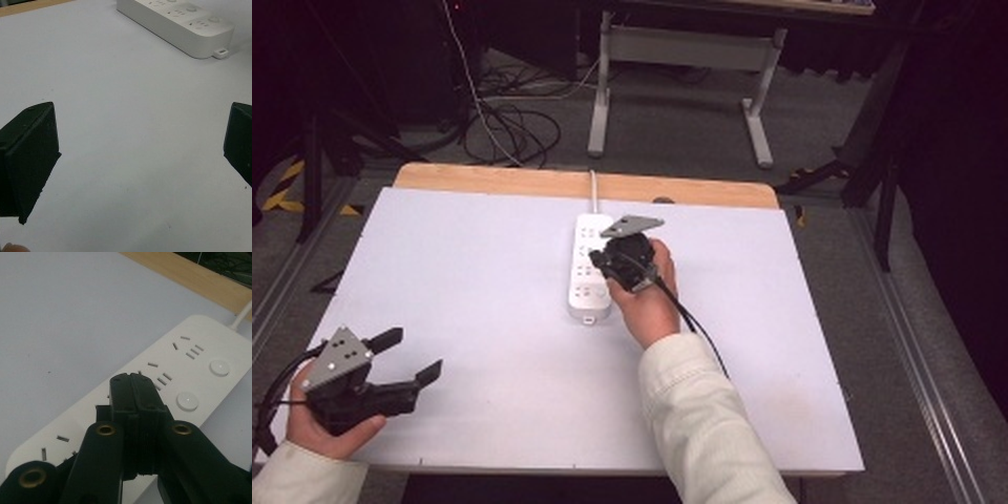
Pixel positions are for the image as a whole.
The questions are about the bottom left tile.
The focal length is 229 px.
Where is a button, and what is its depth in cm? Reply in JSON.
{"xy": [187, 401], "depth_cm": 15.3}
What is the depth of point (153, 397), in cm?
8.5
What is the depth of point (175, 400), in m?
0.155
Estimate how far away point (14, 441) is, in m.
0.168
